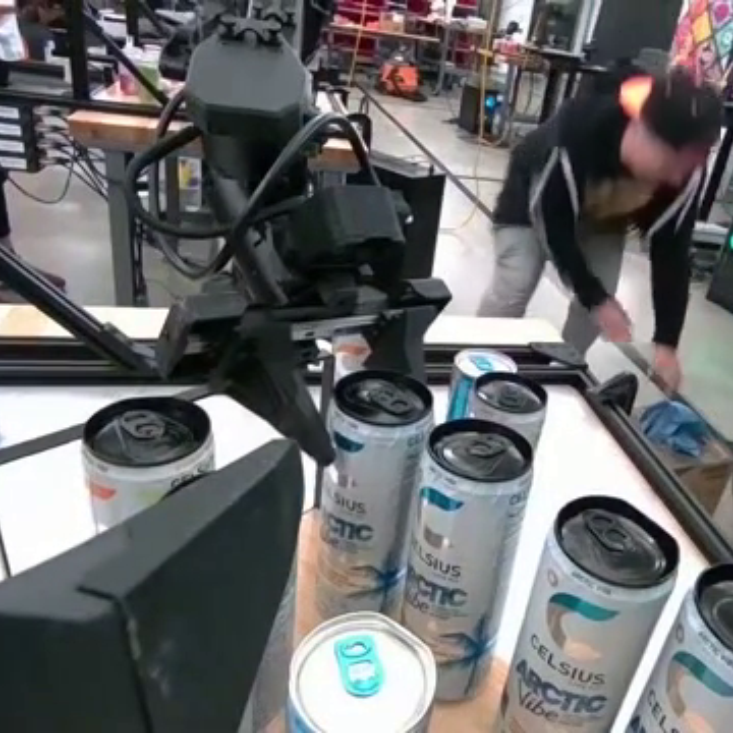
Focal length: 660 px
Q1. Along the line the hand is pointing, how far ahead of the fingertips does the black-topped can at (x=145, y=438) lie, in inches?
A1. It's 7 in.

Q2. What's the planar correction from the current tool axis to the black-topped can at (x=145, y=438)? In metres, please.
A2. You'd move 0.15 m to the left and 0.08 m down.

